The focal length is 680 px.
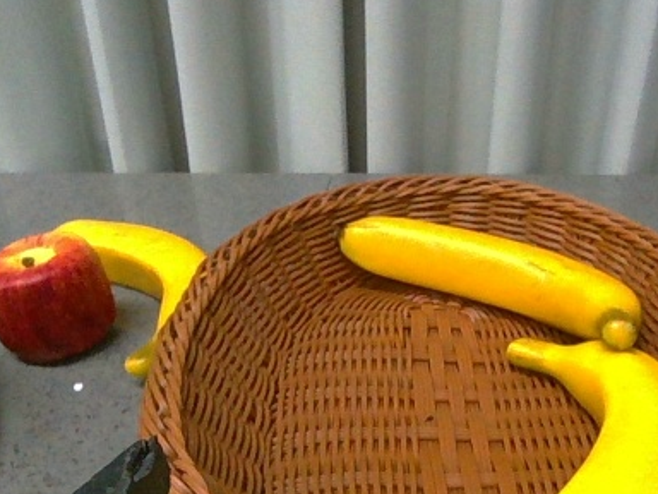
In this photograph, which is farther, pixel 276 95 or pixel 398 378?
pixel 276 95

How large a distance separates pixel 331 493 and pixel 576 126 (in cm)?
49.7

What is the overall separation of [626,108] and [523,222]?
274 millimetres

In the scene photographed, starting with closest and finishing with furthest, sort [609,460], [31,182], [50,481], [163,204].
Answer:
[609,460] < [50,481] < [163,204] < [31,182]

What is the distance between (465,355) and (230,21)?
1.352 feet

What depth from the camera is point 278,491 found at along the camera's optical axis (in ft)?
0.923

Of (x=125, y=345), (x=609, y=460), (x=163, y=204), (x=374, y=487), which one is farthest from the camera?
(x=163, y=204)

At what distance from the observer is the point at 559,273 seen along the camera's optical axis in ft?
1.196

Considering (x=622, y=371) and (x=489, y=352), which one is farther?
(x=489, y=352)

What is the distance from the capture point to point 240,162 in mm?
690

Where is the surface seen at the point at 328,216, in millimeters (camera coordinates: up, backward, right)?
(18, -424, 0)

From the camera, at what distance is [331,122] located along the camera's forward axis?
2.160ft

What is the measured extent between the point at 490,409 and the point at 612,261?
0.121 metres

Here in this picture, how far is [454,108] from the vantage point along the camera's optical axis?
2.185 ft

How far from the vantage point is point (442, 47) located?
63.8 centimetres

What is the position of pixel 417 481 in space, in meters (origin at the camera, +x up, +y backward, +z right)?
(-0.101, -0.286, 0.038)

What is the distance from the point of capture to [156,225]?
1.865ft

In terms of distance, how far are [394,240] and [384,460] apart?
0.147 metres

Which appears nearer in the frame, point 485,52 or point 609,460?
point 609,460

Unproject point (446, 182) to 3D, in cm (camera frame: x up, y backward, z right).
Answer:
(4.1, -44.3, 7.6)

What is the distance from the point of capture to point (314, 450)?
1.000ft

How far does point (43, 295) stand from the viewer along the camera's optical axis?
1.227 feet

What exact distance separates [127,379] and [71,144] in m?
0.400
